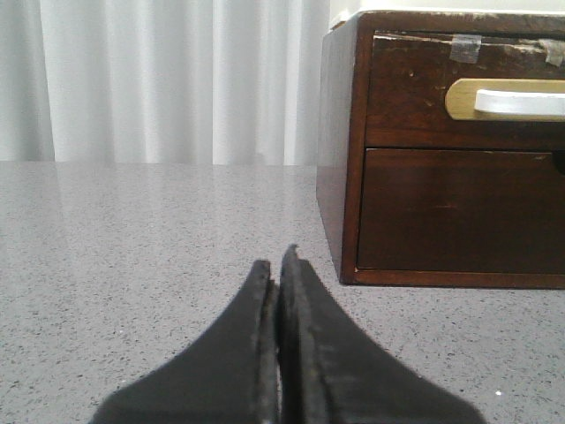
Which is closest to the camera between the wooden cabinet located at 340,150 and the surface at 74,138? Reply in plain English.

Between the wooden cabinet located at 340,150 and the surface at 74,138, the one more in the foreground is the wooden cabinet located at 340,150.

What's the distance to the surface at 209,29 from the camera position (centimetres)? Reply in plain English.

The estimated depth of the surface at 209,29 from the camera is 70.8 centimetres.

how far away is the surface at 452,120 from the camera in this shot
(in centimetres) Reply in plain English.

From the viewpoint of this photo, the surface at 452,120 is 31.8 centimetres away.

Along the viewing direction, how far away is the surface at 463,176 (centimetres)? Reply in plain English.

The z-distance from the camera to the surface at 463,176 is 32.9 centimetres.

